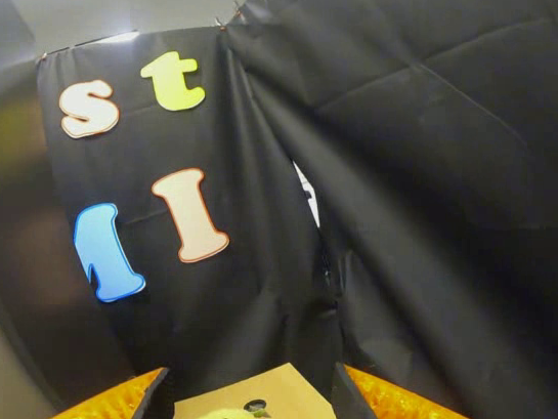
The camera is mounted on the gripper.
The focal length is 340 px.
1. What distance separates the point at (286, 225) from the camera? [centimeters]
101.5 cm or so.
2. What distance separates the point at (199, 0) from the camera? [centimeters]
109.7 cm or so.
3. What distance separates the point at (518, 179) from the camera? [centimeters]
42.0 cm or so.
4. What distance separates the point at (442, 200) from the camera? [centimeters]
57.2 cm or so.
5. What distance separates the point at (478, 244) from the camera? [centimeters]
52.4 cm or so.
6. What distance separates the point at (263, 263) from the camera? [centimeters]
105.3 cm or so.
